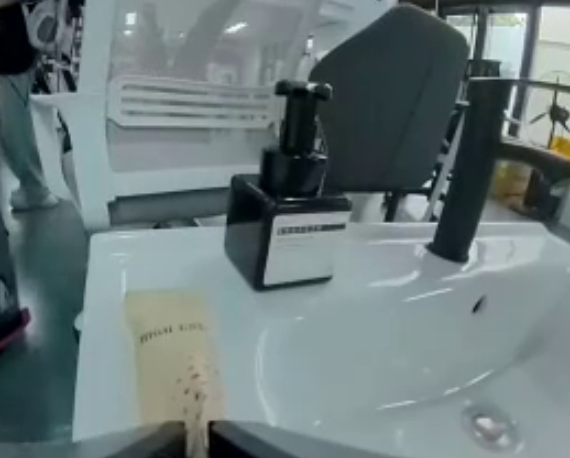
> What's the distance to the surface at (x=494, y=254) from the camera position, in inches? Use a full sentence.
The camera sees the surface at (x=494, y=254) at a depth of 15.3 in.
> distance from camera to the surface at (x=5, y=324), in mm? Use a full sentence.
The surface at (x=5, y=324) is at a depth of 561 mm.
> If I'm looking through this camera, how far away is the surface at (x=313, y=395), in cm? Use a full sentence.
The surface at (x=313, y=395) has a depth from the camera of 16.0 cm.
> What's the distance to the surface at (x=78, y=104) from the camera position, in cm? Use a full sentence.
From the viewpoint of this photo, the surface at (x=78, y=104) is 43.3 cm away.
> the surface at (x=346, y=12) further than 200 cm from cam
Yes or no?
yes
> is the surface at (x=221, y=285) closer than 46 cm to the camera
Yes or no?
yes
